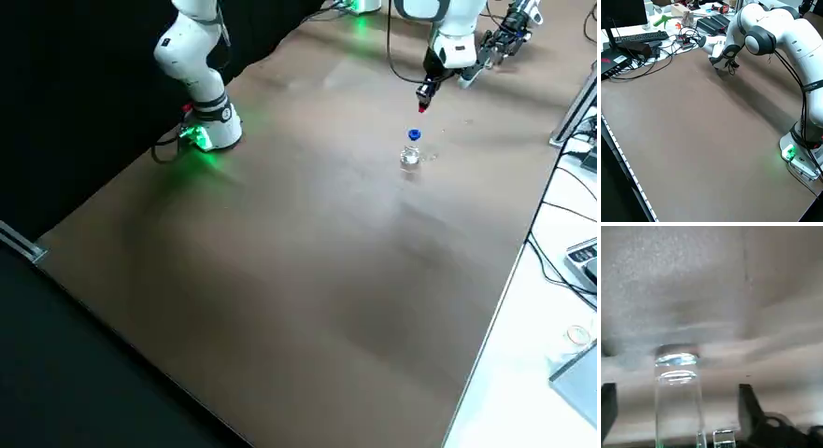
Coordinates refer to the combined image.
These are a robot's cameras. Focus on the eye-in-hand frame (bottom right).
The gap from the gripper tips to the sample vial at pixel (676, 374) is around 0.7 in.
